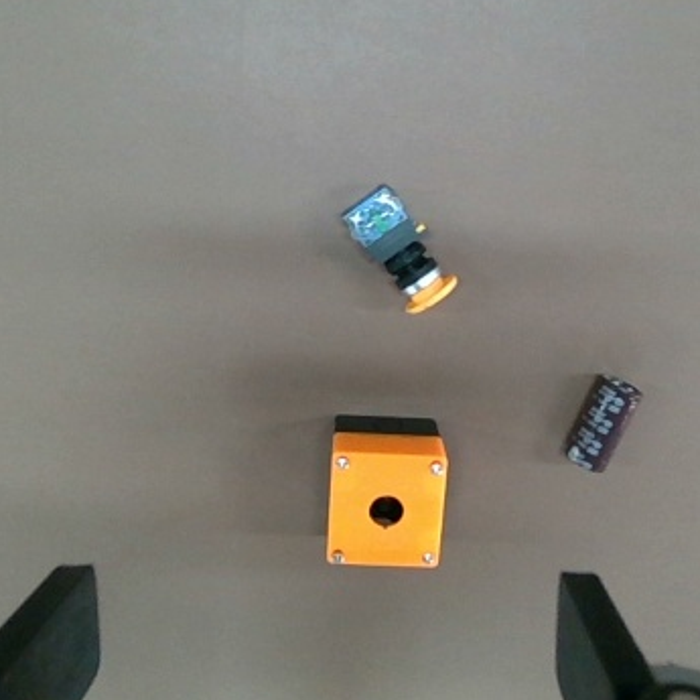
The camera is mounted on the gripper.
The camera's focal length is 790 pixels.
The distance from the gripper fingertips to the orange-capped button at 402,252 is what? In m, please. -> Around 0.345 m to the orange-capped button at 402,252.
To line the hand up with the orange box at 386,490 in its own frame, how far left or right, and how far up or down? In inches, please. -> Go 0.5 in right and 3.7 in down.
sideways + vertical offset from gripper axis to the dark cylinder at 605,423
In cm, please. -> You'd move 16.1 cm right and 6.1 cm down.
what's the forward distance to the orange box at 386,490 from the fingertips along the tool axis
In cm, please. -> The orange box at 386,490: 32.1 cm.
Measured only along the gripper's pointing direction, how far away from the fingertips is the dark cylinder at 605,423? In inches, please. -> 14.1 in or so.
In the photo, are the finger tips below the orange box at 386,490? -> Yes.
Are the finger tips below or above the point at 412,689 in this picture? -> The finger tips appear above the point at 412,689 in the picture.
